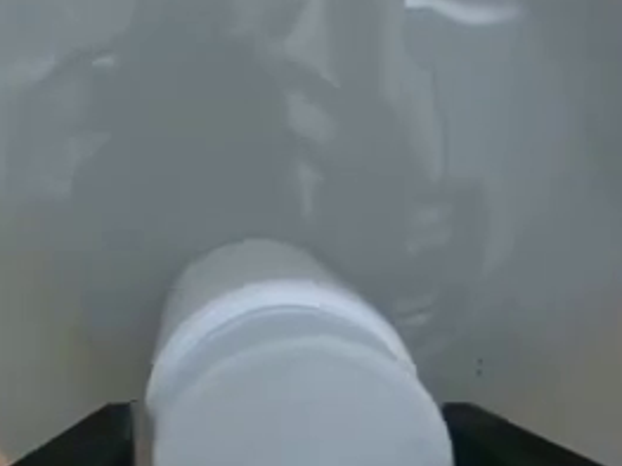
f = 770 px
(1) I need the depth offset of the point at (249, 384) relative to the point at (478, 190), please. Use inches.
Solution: Around -3.0 inches.
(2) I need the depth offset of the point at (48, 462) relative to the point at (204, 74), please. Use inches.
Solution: Around -3.1 inches.
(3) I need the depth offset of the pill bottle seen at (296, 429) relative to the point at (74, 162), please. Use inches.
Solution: Around -2.5 inches.
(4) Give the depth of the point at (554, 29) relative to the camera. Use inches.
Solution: Around 6.4 inches.
